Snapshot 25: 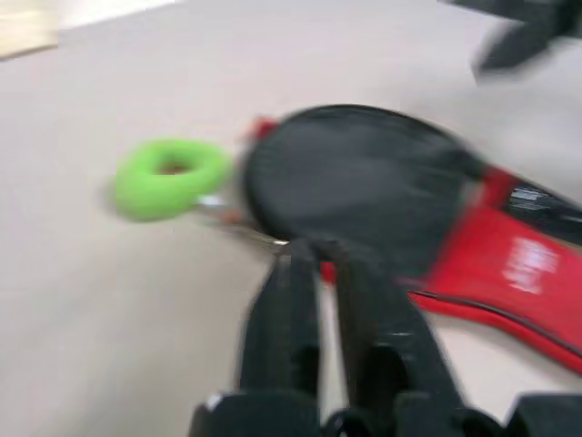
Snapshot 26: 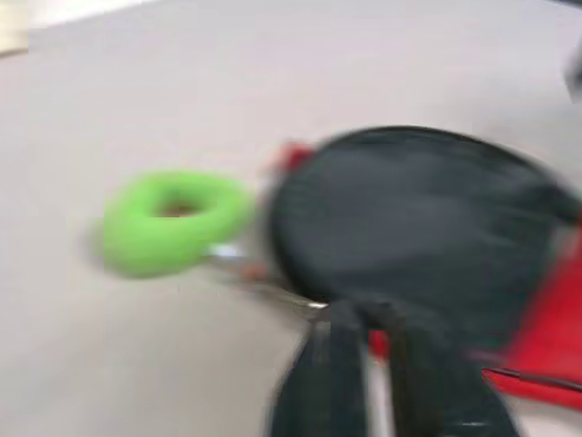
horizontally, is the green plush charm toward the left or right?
left
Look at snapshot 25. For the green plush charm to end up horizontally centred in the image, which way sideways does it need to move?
right
